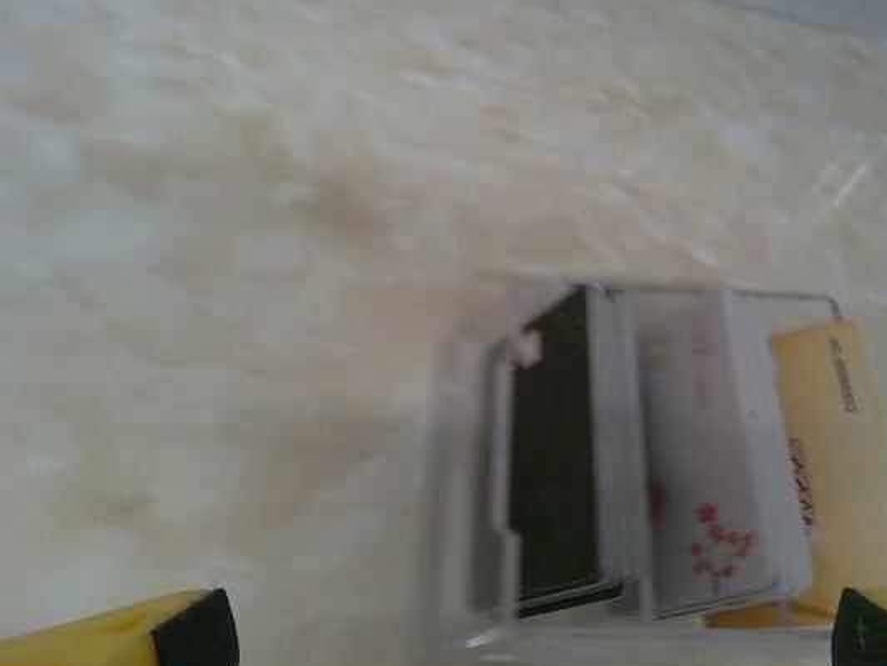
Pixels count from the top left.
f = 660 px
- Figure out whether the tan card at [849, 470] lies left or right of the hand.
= right
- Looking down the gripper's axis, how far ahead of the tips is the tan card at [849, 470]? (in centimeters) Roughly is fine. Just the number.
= 8
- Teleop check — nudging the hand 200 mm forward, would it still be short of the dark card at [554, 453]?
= Nope.
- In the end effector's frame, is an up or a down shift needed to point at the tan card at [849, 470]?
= down
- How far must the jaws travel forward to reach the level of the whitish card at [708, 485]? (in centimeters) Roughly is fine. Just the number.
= 7
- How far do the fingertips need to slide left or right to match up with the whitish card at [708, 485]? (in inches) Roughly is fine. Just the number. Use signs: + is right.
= 2
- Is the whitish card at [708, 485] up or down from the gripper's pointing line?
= down
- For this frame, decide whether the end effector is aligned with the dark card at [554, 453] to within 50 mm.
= Yep.
